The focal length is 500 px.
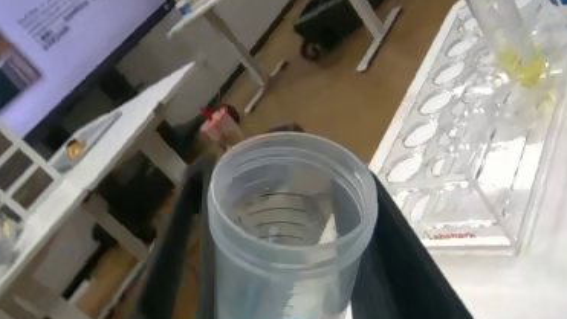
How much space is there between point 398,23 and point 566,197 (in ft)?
8.321

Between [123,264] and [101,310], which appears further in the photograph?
[123,264]

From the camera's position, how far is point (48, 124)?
264.8 centimetres

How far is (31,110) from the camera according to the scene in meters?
2.595

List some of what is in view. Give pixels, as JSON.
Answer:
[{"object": "tube", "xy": [289, 257]}]

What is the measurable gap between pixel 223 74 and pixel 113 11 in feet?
3.644

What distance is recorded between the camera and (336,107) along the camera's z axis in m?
2.427

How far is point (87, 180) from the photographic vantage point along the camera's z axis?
4.608 feet

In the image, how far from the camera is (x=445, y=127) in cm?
38.3

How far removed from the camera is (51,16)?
2758 millimetres

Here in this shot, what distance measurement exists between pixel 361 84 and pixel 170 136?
1.377 metres

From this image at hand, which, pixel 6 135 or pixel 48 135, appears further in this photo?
pixel 48 135

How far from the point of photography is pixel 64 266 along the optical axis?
2936 millimetres

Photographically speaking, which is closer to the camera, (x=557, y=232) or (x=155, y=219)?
(x=557, y=232)

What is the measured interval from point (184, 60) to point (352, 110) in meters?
1.828

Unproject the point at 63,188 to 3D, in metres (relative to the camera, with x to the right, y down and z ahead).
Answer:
(-0.719, 0.094, 1.548)

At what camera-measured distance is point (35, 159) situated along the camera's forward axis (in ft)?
5.431

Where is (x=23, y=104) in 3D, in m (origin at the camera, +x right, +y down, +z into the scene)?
(-1.409, -0.300, 2.575)
